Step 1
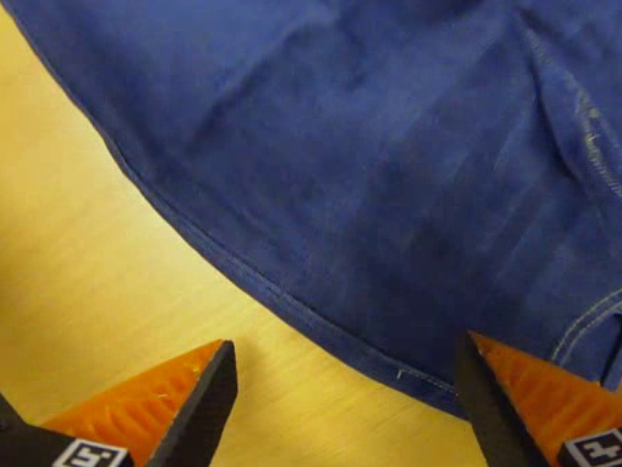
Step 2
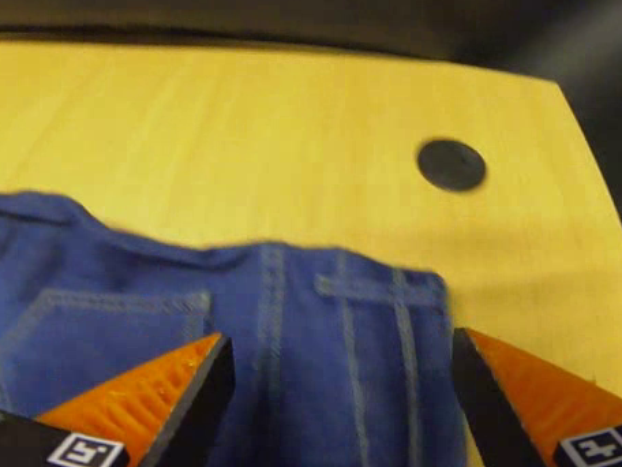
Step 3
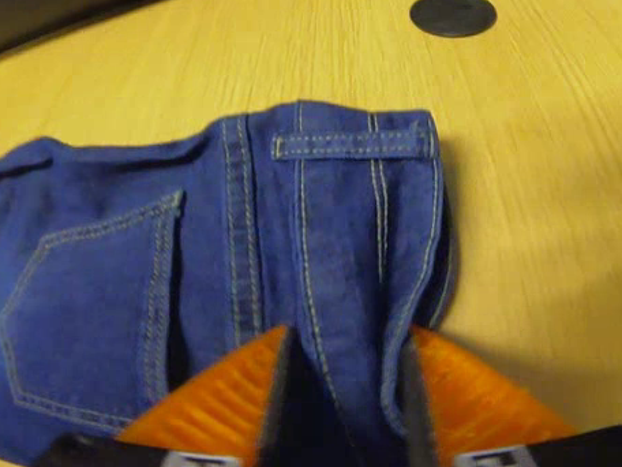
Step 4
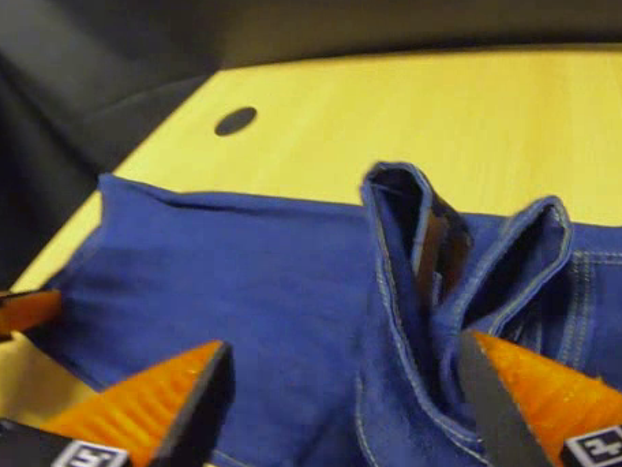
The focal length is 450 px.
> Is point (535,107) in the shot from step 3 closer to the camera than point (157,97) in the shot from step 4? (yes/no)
Yes.
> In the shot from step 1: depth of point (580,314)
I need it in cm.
19.6 centimeters.
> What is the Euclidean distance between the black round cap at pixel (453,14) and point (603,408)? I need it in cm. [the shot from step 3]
27.0 centimeters.
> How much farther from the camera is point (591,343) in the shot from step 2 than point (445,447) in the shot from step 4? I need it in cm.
6.6 centimeters.
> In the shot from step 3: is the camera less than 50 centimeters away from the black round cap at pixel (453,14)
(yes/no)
Yes.
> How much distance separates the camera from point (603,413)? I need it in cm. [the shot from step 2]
8.5 centimeters.
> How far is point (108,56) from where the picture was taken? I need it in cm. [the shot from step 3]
32.5 centimeters.
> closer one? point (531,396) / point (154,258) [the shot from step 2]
Point (531,396).
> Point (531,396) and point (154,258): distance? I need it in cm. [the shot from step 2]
19.0 centimeters.
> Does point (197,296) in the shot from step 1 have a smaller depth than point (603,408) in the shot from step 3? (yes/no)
No.
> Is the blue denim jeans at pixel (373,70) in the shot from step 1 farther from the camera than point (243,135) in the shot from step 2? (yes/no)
No.
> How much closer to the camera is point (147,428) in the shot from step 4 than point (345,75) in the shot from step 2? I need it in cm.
26.6 centimeters.
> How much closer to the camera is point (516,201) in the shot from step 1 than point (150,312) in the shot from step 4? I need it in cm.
13.7 centimeters.
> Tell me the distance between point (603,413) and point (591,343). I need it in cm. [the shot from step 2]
19.3 centimeters.
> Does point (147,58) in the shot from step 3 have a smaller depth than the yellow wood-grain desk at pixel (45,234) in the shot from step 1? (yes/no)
No.
